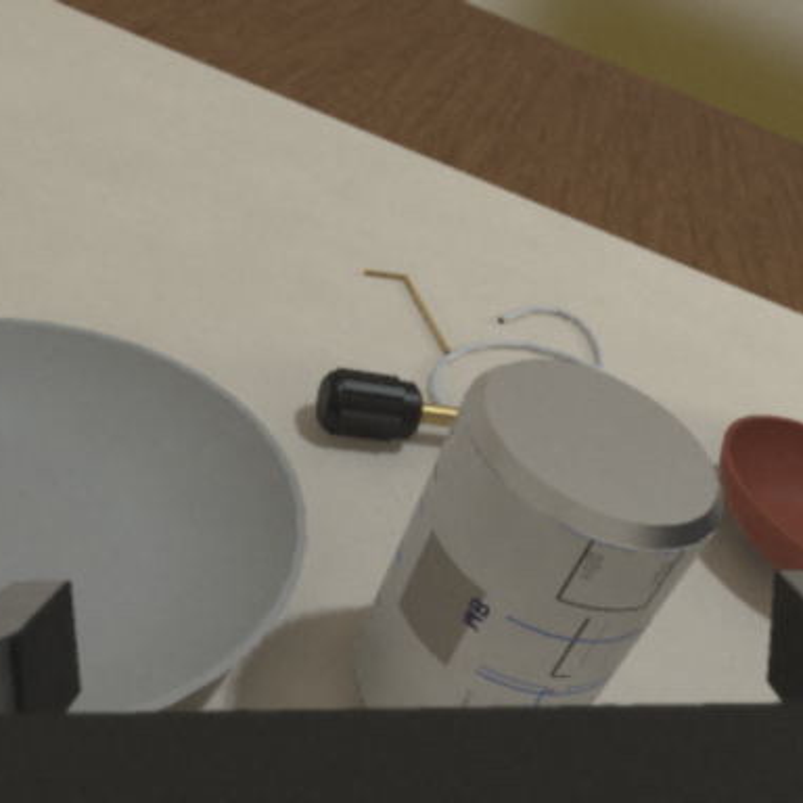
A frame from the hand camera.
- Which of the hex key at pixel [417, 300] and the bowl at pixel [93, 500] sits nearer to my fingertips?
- The bowl.
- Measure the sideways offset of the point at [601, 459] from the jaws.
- 45 millimetres to the right.
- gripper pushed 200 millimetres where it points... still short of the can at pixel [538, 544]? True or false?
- False.
